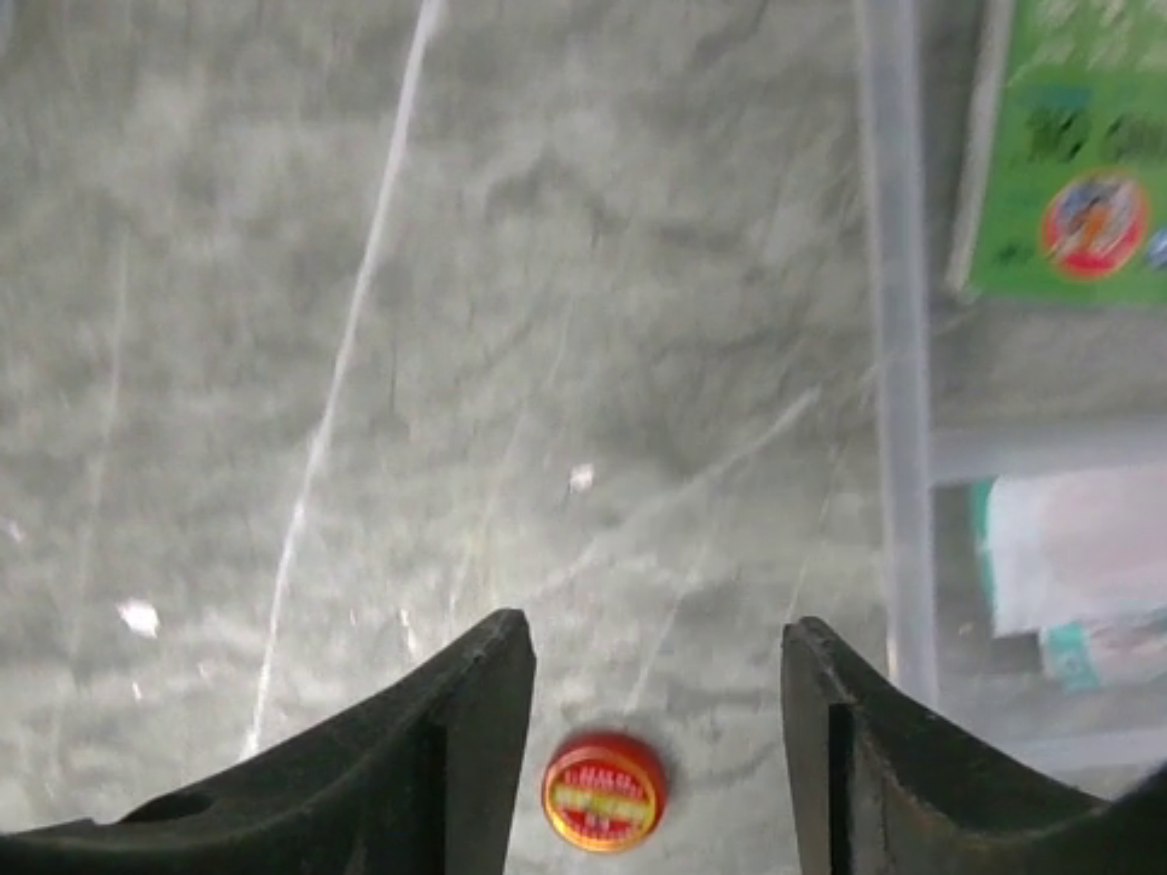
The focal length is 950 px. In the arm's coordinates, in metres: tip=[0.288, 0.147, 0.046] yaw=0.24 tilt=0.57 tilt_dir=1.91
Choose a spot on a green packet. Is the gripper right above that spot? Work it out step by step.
Green packet: at (1112, 37)
Where the gripper would land: (688, 544)
Error right in the image ≈ 0.062 m
Error up in the image ≈ 0.085 m
Image right, in the arm's axes = (cos(yaw), sin(yaw)) = (cos(0.24), sin(0.24)) = (0.971, 0.238)
Image up, in the arm's axes = (-sin(yaw), cos(yaw)) = (-0.238, 0.971)
Move = error right × image right + error up × image up = 0.062 × (0.971, 0.238) + 0.085 × (-0.238, 0.971) = (0.040, 0.097) m
Target = tip + move = (0.288, 0.147) + (0.040, 0.097) = (0.328, 0.244) m
Distance to move = √(0.040² + 0.097²) = 0.105 m
Lined up (within 0.02 m)? 0.105 ≥ 0.02, so no
